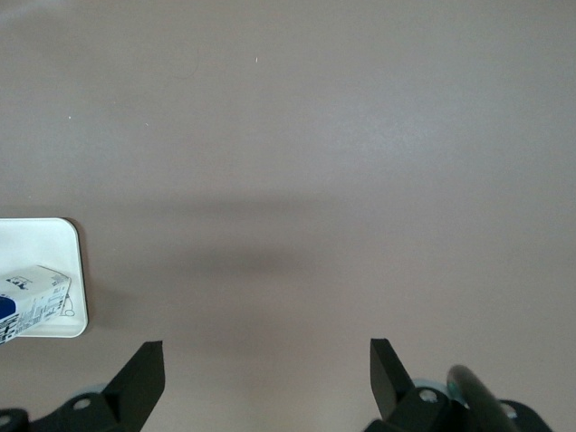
How far do you reckon the carton at (30, 298) is from the spot at (91, 312) in cm? Roughly is fine. Number only.
Answer:
12
Estimate the distance between the camera and the spot at (91, 312). (Unit: cm) Roughly is fine. Number only.
Answer:
63
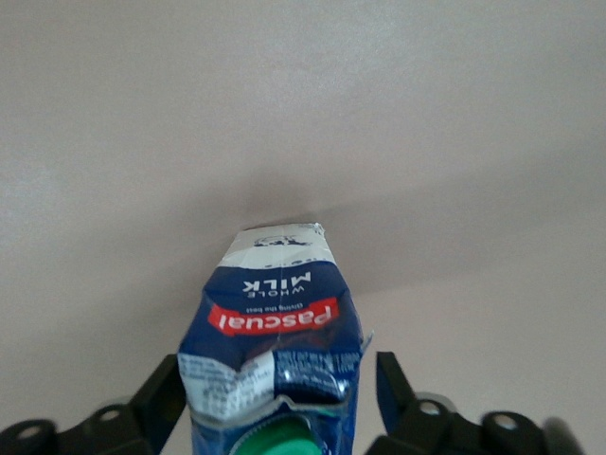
How far do you reckon the carton at (274, 341) is from the spot at (472, 173) in cm? Roughly is fine. Number only.
Answer:
24
Estimate the distance between the camera and the carton at (274, 341). (Unit: cm) Roughly is fine. Number only.
Answer:
13
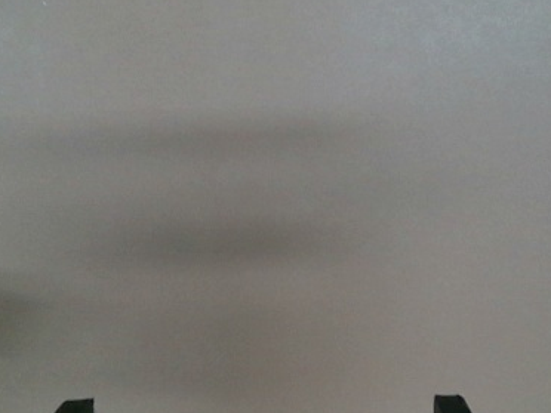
How far do you reckon the spot at (394, 11) is from the spot at (462, 216) in cm? Roughly is fine. Number only.
Answer:
19
Estimate the distance between the camera and the spot at (372, 398). (Unit: cm) Roughly is fine. Number only.
Answer:
58
